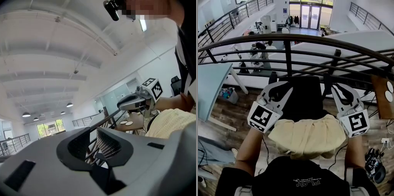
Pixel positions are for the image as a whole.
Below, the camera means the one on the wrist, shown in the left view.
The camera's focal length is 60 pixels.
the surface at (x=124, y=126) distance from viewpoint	3.8 ft.
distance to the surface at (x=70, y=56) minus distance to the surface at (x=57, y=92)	-6.1 ft.
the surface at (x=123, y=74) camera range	8.8 ft.
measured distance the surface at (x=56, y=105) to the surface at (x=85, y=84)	13.4 ft.
